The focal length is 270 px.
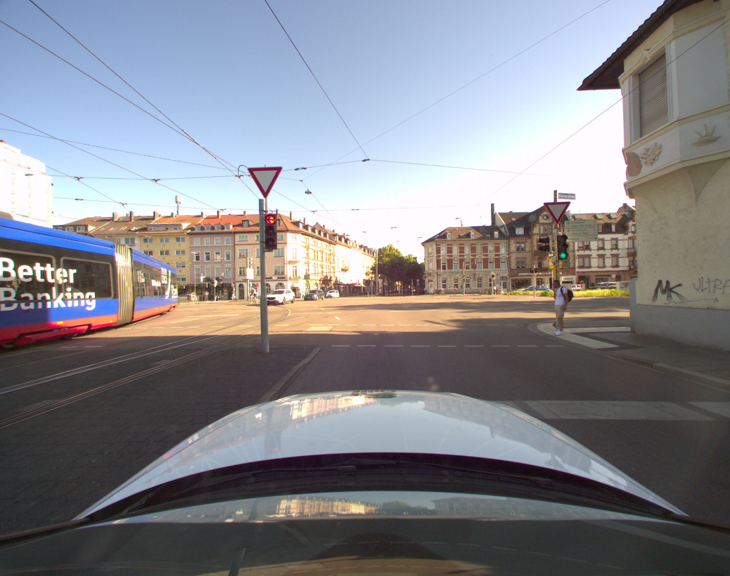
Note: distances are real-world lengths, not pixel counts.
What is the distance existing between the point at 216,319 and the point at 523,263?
59931 millimetres

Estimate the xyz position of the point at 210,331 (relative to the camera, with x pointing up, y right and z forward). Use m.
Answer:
(-1.59, -5.67, 9.68)

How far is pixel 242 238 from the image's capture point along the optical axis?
192 ft

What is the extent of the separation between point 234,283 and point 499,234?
2244 inches

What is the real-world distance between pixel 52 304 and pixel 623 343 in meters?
15.1

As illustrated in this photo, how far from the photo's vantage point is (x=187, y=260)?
58.5 metres

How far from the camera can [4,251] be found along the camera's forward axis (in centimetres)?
652

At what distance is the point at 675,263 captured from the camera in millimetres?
6594

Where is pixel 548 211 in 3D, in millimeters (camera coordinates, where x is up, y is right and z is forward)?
(2434, 5835, 8931)

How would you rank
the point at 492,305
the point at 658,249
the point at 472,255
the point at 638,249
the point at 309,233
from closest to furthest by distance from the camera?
the point at 658,249 → the point at 638,249 → the point at 492,305 → the point at 472,255 → the point at 309,233

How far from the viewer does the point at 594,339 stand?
24.0 feet

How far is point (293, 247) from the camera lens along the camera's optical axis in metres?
58.7

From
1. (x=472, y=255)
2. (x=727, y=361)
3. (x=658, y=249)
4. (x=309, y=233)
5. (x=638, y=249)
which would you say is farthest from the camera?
(x=309, y=233)

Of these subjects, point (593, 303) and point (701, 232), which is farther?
point (593, 303)

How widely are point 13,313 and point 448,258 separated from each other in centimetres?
5708

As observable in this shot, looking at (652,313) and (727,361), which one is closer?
(727,361)

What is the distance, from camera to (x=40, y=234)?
290 inches

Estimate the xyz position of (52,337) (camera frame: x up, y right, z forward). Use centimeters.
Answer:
(-141, -883, 760)

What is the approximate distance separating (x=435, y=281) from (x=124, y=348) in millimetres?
54398

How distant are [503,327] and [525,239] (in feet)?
183

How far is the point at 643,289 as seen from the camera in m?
7.39

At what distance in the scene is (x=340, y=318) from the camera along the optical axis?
13.2 metres

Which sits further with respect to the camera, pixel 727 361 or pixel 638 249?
pixel 638 249
